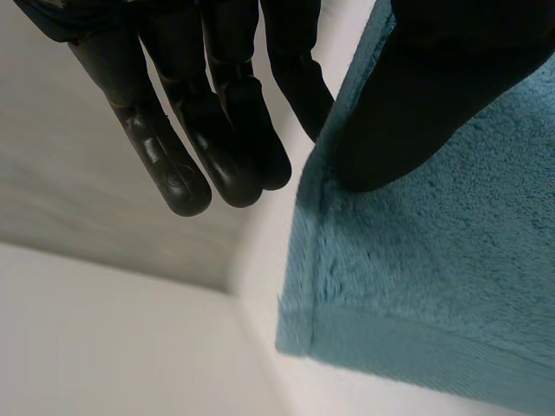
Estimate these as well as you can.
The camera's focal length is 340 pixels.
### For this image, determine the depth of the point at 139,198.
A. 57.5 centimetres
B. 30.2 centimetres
A.

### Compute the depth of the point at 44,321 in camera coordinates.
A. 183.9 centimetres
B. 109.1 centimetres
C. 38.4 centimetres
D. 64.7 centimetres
C.

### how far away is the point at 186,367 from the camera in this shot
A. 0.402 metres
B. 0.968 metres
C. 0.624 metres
A.

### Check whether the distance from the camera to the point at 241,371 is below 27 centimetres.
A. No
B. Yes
A.

